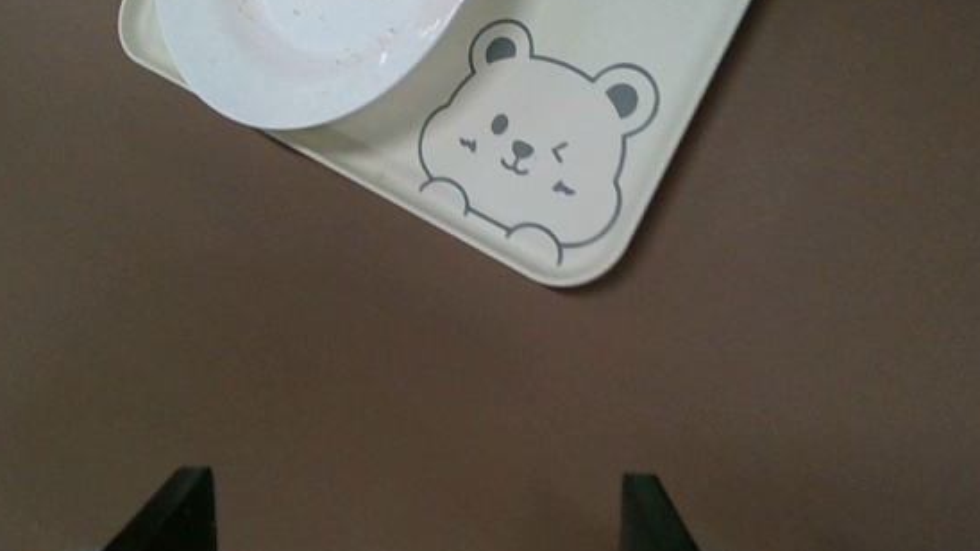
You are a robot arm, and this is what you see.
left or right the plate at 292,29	left
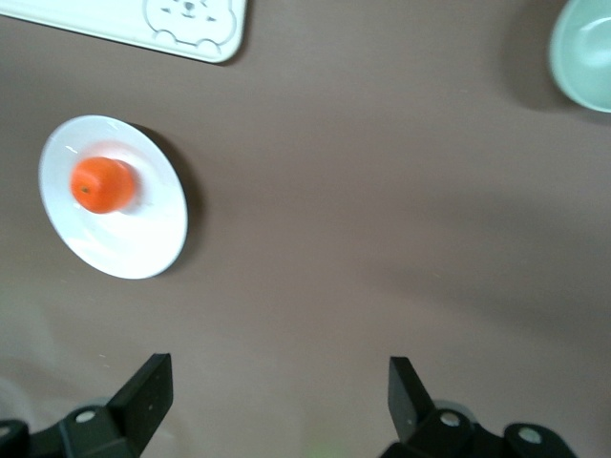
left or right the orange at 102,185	left
